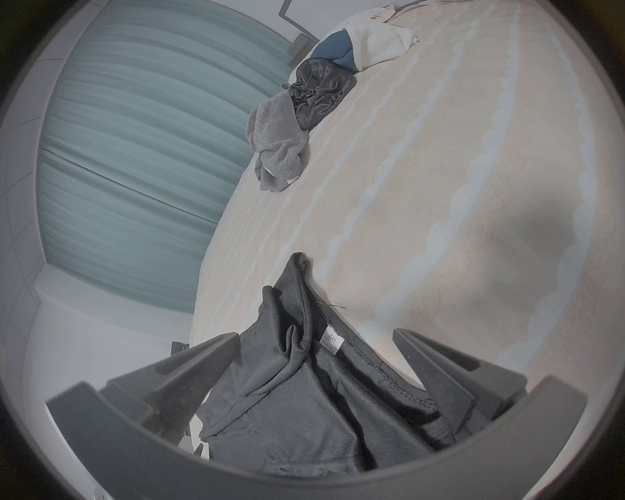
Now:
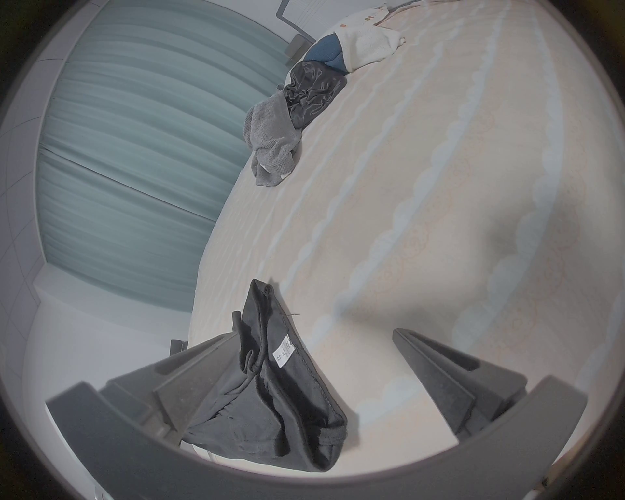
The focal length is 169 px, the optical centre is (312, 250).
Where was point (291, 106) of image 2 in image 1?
[297, 106]
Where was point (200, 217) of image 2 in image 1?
[200, 219]
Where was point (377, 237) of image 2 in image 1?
[409, 262]
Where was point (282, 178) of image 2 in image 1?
[289, 183]
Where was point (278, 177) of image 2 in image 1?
[284, 182]
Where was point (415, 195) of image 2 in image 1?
[452, 216]
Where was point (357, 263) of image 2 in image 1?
[385, 291]
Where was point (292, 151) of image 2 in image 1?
[300, 154]
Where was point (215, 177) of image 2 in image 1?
[216, 179]
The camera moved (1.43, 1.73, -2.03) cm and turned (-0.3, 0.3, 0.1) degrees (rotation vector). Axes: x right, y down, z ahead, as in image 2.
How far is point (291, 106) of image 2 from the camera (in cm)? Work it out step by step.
Match in image 1: (297, 106)
Lens distortion: too large to triangulate
Depth by eye ≈ 32.3 cm
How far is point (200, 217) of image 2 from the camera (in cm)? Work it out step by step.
Match in image 1: (200, 219)
Lens distortion: too large to triangulate
Depth by eye ≈ 141.5 cm
